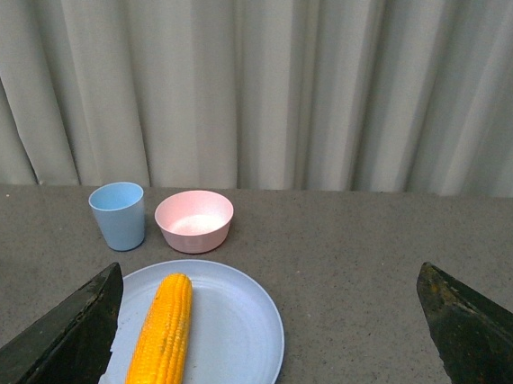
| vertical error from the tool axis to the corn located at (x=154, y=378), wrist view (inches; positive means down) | 9.0 |
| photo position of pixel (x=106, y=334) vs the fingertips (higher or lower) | lower |
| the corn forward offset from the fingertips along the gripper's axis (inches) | 4.4 |
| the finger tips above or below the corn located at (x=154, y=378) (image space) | above |
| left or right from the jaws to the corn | left |
